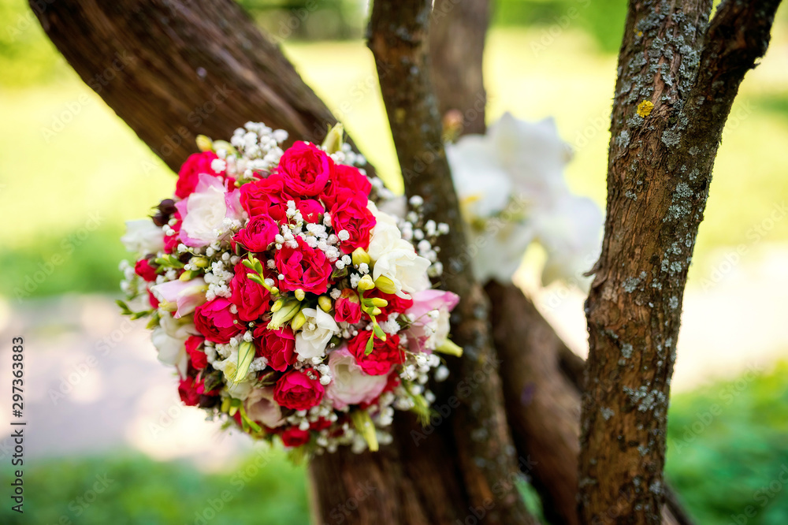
The bridal bouquet measures 24 centimetres across.
The distance of the pink rose @ (208, 211) from the bridal bouquet @ (291, 292) is about 9 centimetres.
Looking through the camera, the bridal bouquet is about 51 centimetres away.
